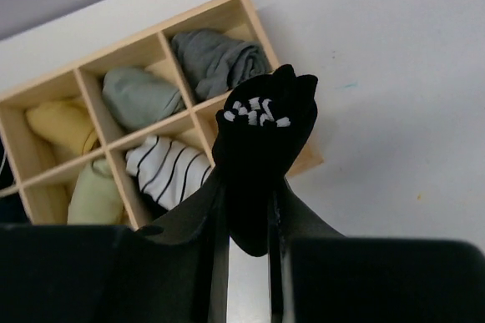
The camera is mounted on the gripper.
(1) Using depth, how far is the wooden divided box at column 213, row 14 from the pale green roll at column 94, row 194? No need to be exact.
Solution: ~0.18 m
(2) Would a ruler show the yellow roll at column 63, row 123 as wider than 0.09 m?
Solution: no
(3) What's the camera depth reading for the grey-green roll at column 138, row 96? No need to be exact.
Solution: ~0.28 m
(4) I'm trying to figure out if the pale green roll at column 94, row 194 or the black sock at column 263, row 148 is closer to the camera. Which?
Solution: the black sock
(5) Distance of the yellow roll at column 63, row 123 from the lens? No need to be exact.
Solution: ~0.28 m
